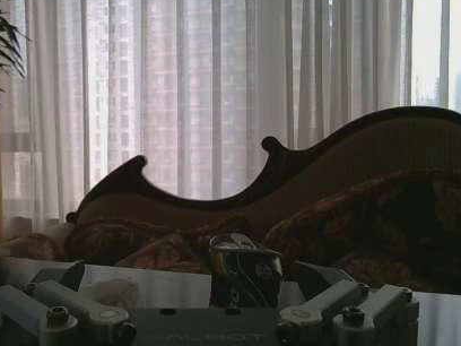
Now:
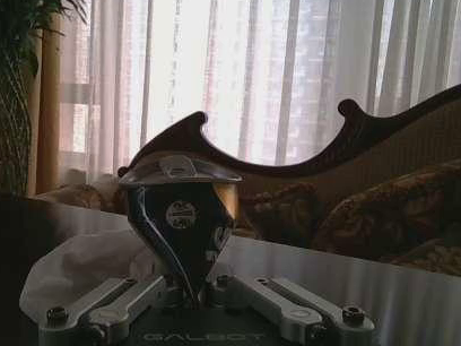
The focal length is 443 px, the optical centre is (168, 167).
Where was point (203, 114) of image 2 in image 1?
[143, 158]
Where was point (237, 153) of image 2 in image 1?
[177, 191]
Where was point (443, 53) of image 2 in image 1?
[345, 91]
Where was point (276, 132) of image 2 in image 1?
[210, 171]
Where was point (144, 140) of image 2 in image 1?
[87, 185]
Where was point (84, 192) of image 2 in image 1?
[36, 241]
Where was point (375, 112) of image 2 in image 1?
[293, 146]
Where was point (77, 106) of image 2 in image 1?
[18, 155]
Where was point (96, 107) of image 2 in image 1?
[38, 155]
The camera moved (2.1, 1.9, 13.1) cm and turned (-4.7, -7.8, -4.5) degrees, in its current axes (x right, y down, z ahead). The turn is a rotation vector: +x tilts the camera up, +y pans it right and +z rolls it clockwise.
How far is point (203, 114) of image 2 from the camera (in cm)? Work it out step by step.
Match in image 1: (143, 158)
Lens distortion: small
Corrected for the turn = (143, 158) rotated by (4.7, 7.8, 4.5) degrees = (206, 122)
Disparity in y = 122 − 114 = 8 px, too small to triangulate
Depth ≈ 173.4 cm
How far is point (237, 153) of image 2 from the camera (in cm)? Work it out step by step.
Match in image 1: (177, 191)
Lens distortion: small
Corrected for the turn = (177, 191) rotated by (4.7, 7.8, 4.5) degrees = (237, 158)
Disparity in y = 158 − 153 = 5 px, too small to triangulate
Depth ≈ 224.2 cm
